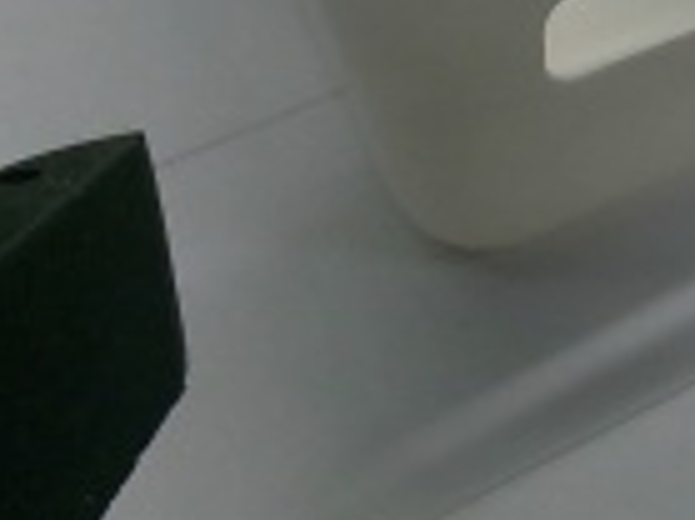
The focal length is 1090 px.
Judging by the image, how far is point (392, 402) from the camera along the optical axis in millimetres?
200

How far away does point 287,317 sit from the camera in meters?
0.213

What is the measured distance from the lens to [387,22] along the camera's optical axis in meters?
0.146

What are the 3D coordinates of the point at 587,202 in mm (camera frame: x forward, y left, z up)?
(202, -45, 11)

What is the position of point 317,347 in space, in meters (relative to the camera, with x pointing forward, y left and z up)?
(0.209, 0.005, -0.016)

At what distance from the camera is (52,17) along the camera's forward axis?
0.860ft

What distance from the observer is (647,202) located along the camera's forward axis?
0.685 feet

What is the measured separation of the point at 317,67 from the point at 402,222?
4.4cm

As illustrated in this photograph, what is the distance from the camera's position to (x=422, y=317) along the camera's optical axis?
207mm

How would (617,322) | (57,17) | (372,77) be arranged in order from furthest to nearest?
(57,17) → (617,322) → (372,77)

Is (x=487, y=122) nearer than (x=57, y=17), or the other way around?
(x=487, y=122)

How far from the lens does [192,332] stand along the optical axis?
0.215 metres

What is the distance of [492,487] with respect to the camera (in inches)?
7.42

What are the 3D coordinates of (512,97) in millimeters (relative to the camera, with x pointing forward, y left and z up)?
(162, -25, 24)

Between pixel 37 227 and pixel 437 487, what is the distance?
12.2 cm

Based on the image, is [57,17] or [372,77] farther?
[57,17]

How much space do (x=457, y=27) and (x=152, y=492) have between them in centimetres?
10.2

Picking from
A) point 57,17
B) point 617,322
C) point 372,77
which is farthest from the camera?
point 57,17

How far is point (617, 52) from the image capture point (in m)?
0.162

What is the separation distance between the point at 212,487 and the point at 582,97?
93 mm

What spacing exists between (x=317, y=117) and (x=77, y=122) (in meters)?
0.050

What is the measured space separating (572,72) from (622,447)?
0.222ft

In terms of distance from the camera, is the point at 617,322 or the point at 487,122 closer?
the point at 487,122
